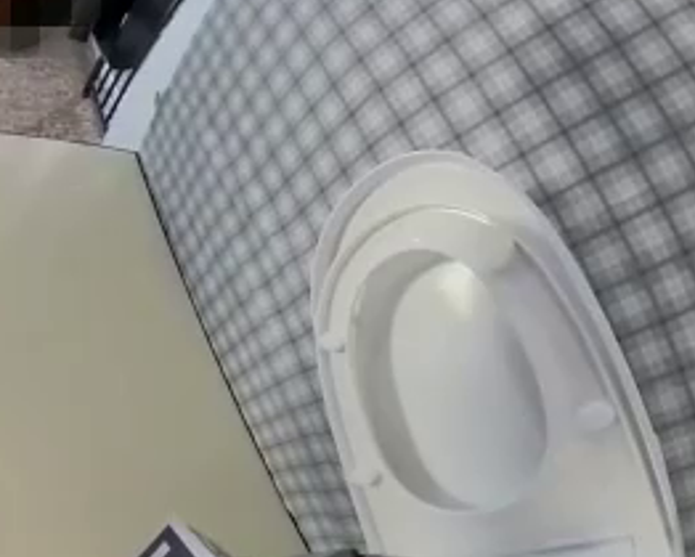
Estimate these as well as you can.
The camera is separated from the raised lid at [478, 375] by 463 millimeters.
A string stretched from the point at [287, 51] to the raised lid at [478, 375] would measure 790 millimeters.
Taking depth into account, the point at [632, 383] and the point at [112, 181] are 1468 millimeters apart.
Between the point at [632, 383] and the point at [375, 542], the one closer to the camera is the point at [632, 383].
